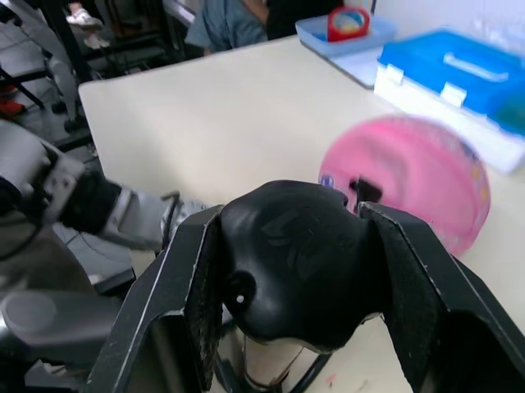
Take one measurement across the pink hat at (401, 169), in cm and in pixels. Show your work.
Actual size ≈ 15.9 cm
Opposite edges: (336, 141), (489, 207)
Size in the image = sqrt((489 - 336)^2 + (207 - 141)^2) = 167 px
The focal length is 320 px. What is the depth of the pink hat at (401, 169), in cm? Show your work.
Distance from the camera = focal length * actual size / size in the image = 320 * 15.9 / 167 = 30.5 cm
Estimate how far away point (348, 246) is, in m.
0.076
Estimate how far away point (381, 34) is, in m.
0.767
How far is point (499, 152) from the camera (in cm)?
47.3
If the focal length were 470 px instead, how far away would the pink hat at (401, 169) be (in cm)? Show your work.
Distance from the camera = focal length * actual size / size in the image = 470 * 15.9 / 167 = 44.7 cm
